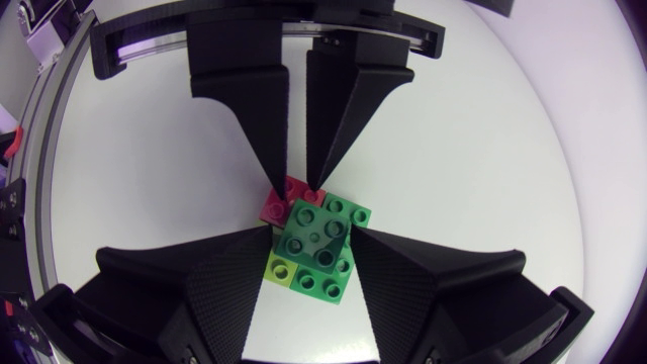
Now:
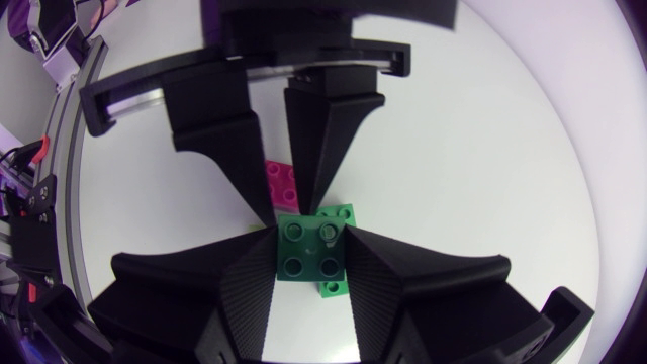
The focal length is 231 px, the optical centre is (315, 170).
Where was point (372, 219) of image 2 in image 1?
hidden
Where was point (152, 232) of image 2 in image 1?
hidden
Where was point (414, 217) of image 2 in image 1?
hidden
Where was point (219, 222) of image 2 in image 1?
hidden
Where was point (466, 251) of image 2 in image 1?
hidden
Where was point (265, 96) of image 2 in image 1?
hidden
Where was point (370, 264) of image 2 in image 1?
on the gripper
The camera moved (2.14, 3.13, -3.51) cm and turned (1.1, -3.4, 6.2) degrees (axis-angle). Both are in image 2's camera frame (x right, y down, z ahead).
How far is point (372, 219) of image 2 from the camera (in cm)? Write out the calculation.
In image 1: hidden, so can't triangulate
Estimated depth ≈ 17.8 cm
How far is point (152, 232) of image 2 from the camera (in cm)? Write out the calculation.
In image 1: hidden, so can't triangulate
Estimated depth ≈ 15.5 cm
